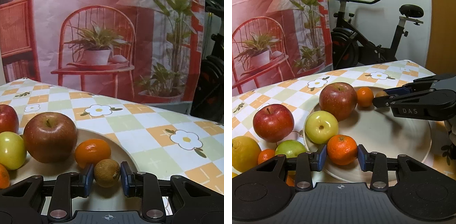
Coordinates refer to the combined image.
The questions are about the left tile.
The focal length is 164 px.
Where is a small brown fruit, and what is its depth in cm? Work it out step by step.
Location: (107, 173)
Edge pixels: (107, 158), (107, 187)
Size in the image = 187 - 158 = 29 px
True size ~ 2.5 cm
Distance from the camera = focal length * true size / size in the image = 164 * 2.5 / 29 = 14.1 cm
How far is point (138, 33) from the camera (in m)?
0.788
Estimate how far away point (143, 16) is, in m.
0.733
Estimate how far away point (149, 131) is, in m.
0.265
